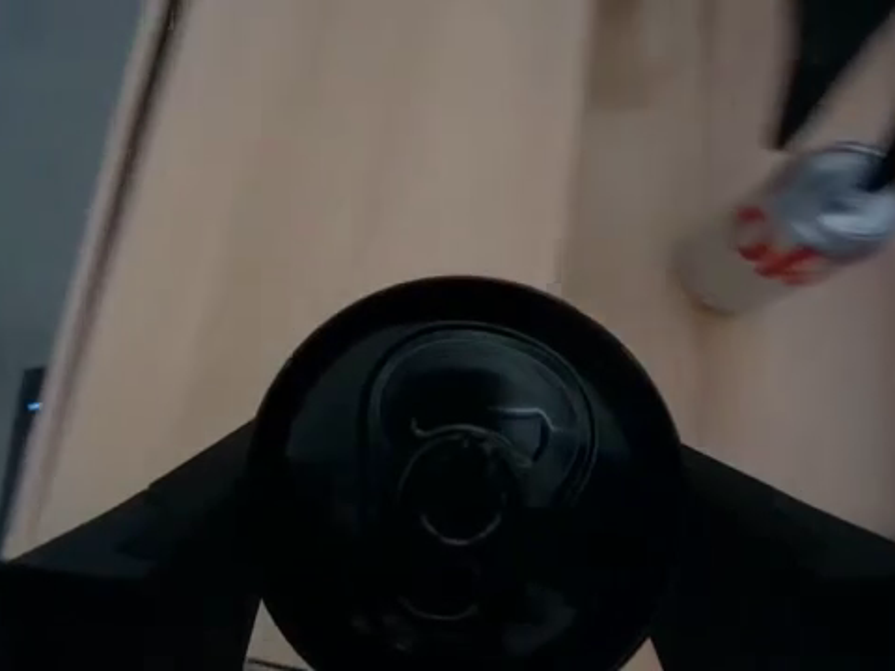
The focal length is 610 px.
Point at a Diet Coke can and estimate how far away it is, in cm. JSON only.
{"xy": [815, 224], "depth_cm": 29.7}
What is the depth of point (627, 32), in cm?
45.1
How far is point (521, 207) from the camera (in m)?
0.267
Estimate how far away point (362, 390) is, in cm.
8.0
